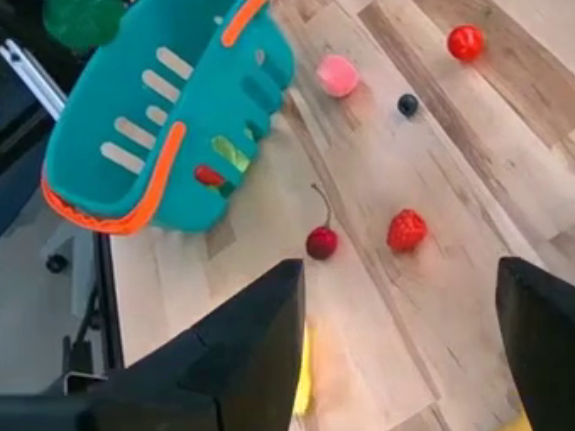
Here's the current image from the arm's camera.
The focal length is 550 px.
If the photo were a map with north at the top, would the strawberry near 406,230 be north of the pink ball near 337,75?
Answer: no
If the pink ball near 337,75 tows the red ball near 465,43 behind it, which way is the pair heading in the image, left or right?
Answer: left
Was the camera aimed too far right to have the red ball near 465,43 centred?
Answer: no
If I flick the strawberry near 406,230 sideways toward whichever left-or-right border of the image is closest, does it go left or right?
Answer: right
